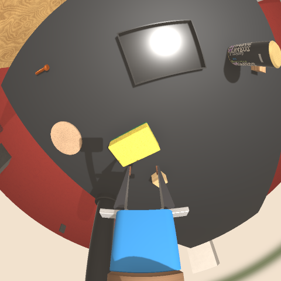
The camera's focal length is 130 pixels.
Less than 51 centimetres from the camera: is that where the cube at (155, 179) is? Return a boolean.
true
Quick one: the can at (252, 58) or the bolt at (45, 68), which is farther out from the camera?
the bolt
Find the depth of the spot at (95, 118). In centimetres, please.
around 27.6 centimetres
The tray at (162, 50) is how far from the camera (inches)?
around 8.2 inches
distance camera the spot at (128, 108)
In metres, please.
around 0.268 metres
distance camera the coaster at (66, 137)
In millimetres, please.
around 290 millimetres
